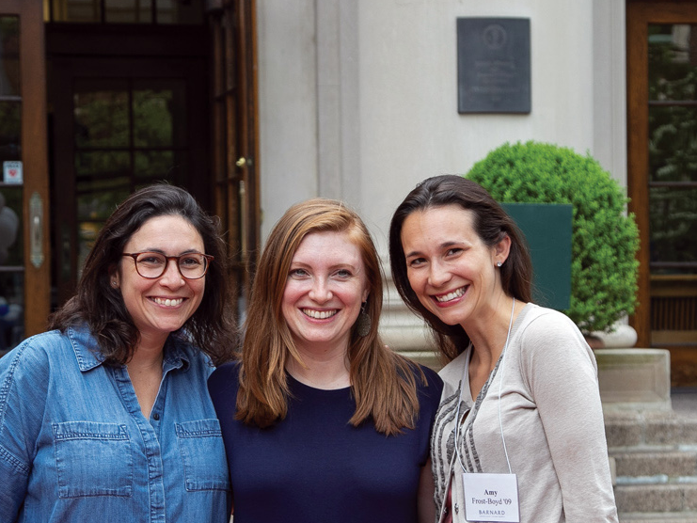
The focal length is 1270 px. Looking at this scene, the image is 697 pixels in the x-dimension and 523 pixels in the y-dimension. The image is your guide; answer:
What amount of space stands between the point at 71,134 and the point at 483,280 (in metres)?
9.58

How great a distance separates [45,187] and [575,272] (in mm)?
4614

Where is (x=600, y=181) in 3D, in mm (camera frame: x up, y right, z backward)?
(470, 1462, -7336)

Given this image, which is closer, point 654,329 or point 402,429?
point 402,429

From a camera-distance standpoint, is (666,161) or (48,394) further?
(666,161)

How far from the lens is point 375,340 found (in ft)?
10.1

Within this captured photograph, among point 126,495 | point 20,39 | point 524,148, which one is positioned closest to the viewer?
point 126,495

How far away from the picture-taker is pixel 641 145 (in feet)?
34.1

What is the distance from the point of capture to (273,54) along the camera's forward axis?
951 centimetres

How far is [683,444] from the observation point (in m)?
7.52

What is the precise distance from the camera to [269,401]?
2.88 meters

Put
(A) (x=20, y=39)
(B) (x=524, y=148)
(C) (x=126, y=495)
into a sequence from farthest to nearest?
(A) (x=20, y=39) → (B) (x=524, y=148) → (C) (x=126, y=495)

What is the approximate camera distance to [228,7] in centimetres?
956

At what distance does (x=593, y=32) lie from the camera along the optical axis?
9.55 metres

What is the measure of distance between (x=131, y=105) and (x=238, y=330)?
9066 millimetres

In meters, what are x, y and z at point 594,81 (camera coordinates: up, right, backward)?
(1.36, 1.85, -9.57)

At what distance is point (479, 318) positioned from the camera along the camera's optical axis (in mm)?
2895

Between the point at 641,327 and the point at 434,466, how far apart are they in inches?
305

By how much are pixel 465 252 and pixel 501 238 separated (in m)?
0.14

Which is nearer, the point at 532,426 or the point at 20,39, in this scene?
the point at 532,426

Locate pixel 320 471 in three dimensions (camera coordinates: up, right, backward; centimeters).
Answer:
(-47, -6, -284)

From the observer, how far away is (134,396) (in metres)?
2.83

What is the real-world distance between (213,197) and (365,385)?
8.33 metres
